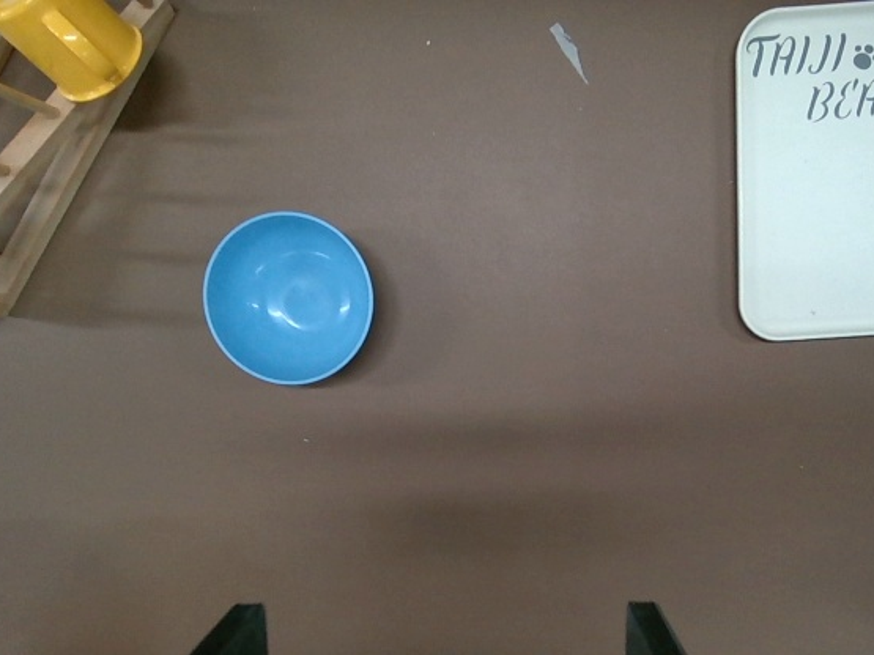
How far are the tips of the gripper jaws from the blue bowl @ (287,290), in cm? Format: JSON
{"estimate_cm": 40.7}
